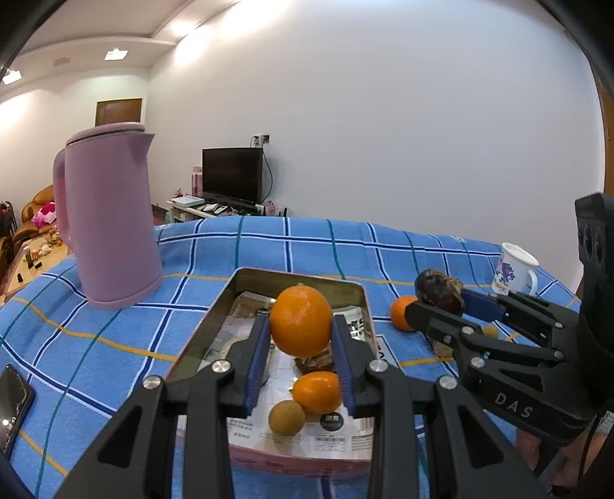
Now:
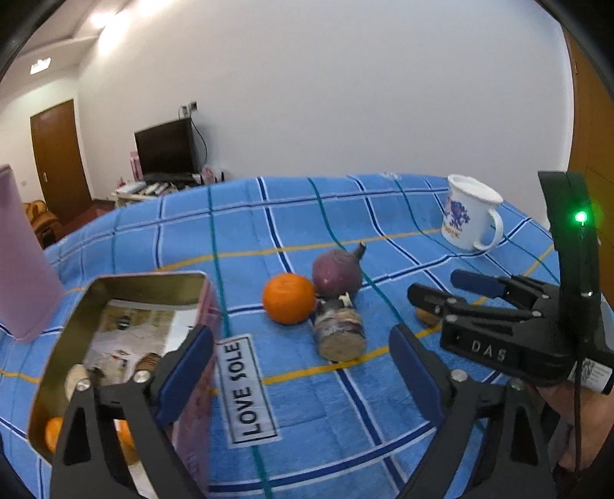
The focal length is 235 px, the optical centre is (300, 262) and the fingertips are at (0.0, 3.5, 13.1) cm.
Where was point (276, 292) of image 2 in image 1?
[405, 306]
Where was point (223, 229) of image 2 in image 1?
[344, 257]
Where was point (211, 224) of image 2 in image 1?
[334, 251]
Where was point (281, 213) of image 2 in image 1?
[387, 254]
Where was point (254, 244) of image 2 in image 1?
[369, 274]
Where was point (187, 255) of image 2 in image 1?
[317, 271]
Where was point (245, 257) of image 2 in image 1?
[364, 282]
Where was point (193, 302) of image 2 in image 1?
[343, 306]
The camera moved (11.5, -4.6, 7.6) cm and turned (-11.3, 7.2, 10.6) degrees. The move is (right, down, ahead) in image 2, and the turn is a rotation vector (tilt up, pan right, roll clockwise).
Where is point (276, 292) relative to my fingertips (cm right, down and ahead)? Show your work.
In image 1: (405, 306)
Lens distortion: too large to triangulate
Depth ≈ 19.6 cm
Right of the camera = (x − centre x) × depth / focal length = (276 − 300) × 19.6 / 235 = -2.0 cm
Down from the camera = (y − centre y) × depth / focal length = (292 − 262) × 19.6 / 235 = 2.5 cm
Offset = (right, down, depth) − fingertips = (-2.0, 2.5, 19.6) − (0.0, 3.5, 13.1) = (-2.0, -1.0, 6.5) cm
Between the fingers? no
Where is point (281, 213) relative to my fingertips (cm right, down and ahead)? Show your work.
In image 1: (387, 254)
Lens distortion: too large to triangulate
Depth ≈ 31.7 cm
Right of the camera ≈ -2.6 cm
Down from the camera ≈ -6.8 cm
Offset = (right, down, depth) − fingertips = (-2.6, -6.8, 31.7) − (0.0, 3.5, 13.1) = (-2.6, -10.3, 18.6) cm
Between the fingers? no
